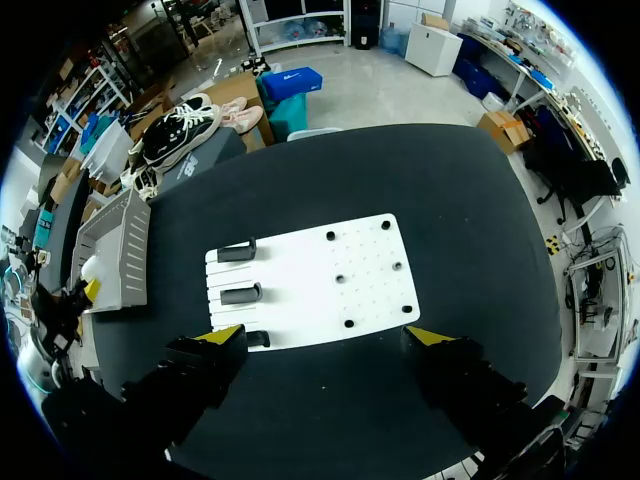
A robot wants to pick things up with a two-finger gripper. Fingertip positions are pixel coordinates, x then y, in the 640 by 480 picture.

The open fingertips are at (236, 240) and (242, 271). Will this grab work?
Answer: Yes

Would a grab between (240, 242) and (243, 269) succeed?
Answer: Yes

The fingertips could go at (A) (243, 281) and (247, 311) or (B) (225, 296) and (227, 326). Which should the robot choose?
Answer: A

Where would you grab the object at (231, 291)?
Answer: [[244, 281], [248, 311]]

